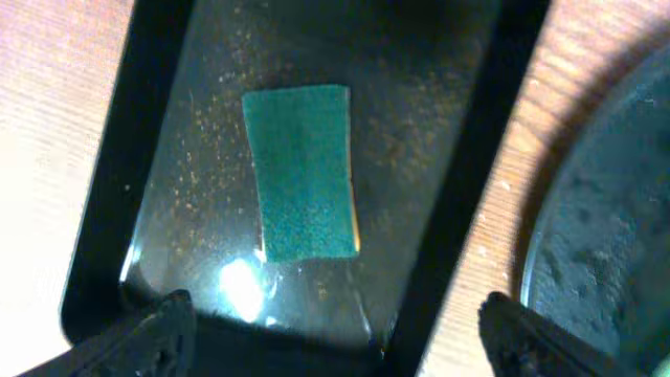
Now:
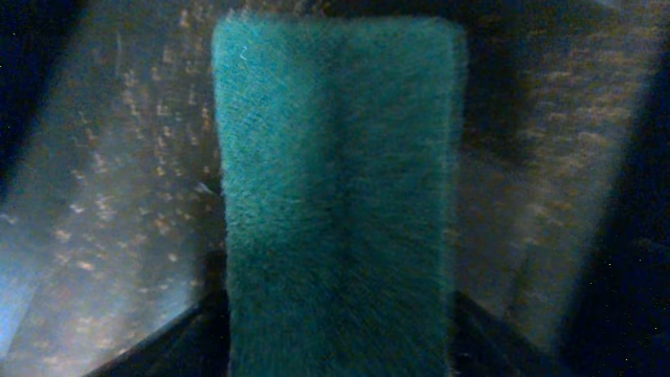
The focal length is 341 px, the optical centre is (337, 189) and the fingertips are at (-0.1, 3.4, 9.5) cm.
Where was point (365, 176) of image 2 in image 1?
[312, 155]
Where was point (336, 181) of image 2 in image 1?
[300, 158]
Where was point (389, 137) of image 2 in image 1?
[321, 137]
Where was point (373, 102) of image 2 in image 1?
[313, 123]
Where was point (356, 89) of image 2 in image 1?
[305, 118]
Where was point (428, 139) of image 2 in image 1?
[338, 136]
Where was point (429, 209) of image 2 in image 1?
[341, 167]
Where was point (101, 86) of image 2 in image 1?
[185, 117]
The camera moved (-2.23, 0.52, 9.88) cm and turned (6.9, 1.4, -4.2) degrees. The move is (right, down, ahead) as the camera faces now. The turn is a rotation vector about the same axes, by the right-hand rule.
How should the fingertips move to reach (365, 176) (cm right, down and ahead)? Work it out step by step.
Same point in image 1: (312, 155)
Lens distortion: small
With the camera's turn undone = (312, 155) rotated by (-6.9, -1.4, 4.2) degrees = (305, 194)
Parallax in x = 305 - 365 = -60 px
Pixels from centre = 305 - 337 = -32 px
Depth = (focal length * move right - pixels from centre * move ahead) / parallax = (341 * (-2.23) - (-32) * 9.88) / (-60) = (-760.43 - (-316.16)) / (-60) = -444.27 / (-60) = 7.4 cm
Right of the camera = (x - centre x) * depth / focal length = (365 - 337) * 7.4 / 341 = 0.6 cm
Down from the camera = (y - centre y) * depth / focal length = (176 - 189) * 7.4 / 341 = -0.3 cm
Offset = (right, down, depth) - fingertips = (0.6, -0.3, 7.4) - (-0.1, 3.4, 9.5) = (0.7, -3.7, -2.1) cm
Is that point where the fingertips would close? no
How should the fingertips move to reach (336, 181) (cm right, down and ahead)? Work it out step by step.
Same point in image 1: (300, 158)
Lens distortion: small
With the camera's turn undone = (300, 158) rotated by (-6.9, -1.4, 4.2) degrees = (293, 196)
Parallax in x = 293 - 336 = -43 px
Pixels from centre = 293 - 337 = -44 px
Depth = (focal length * move right - pixels from centre * move ahead) / parallax = (341 * (-2.23) - (-44) * 9.88) / (-43) = (-760.43 - (-434.72)) / (-43) = -325.71 / (-43) = 7.6 cm
Right of the camera = (x - centre x) * depth / focal length = (336 - 337) * 7.6 / 341 = 0.0 cm
Down from the camera = (y - centre y) * depth / focal length = (181 - 189) * 7.6 / 341 = -0.2 cm
Offset = (right, down, depth) - fingertips = (0.0, -0.2, 7.6) - (-0.1, 3.4, 9.5) = (0.1, -3.6, -1.9) cm
Is that point where the fingertips would close? no
